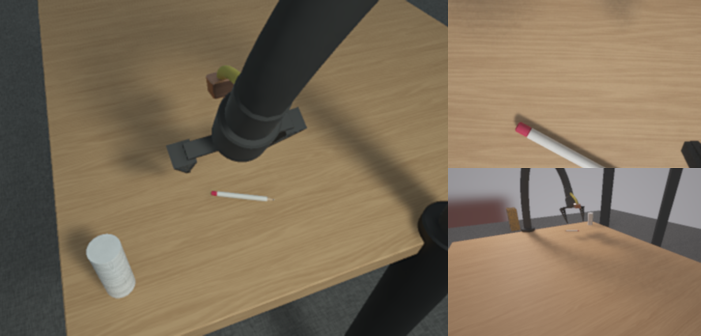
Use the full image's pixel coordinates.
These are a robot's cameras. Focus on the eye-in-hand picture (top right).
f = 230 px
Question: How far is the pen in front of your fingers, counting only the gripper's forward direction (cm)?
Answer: 3.7 cm

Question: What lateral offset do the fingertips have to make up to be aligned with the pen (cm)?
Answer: Right by 0.9 cm

